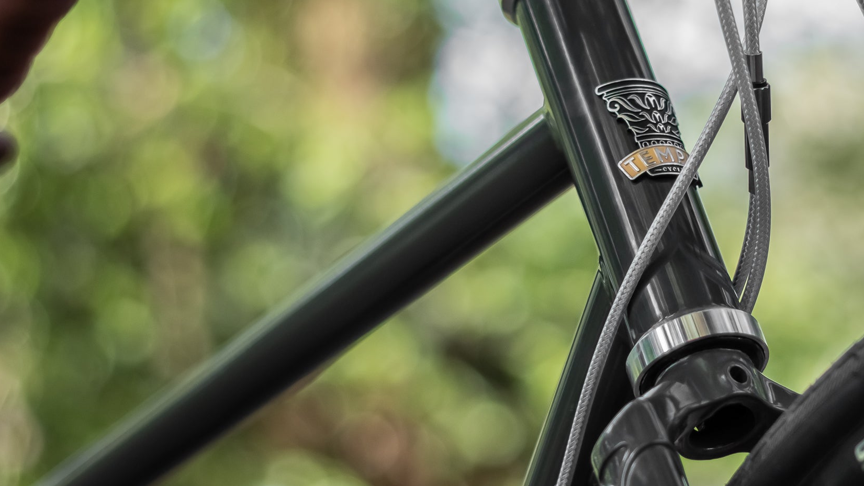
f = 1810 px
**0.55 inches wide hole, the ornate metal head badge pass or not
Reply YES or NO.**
NO

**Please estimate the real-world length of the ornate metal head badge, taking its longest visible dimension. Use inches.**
The object referred to as the ornate metal head badge is roughly 1.6 inches long.

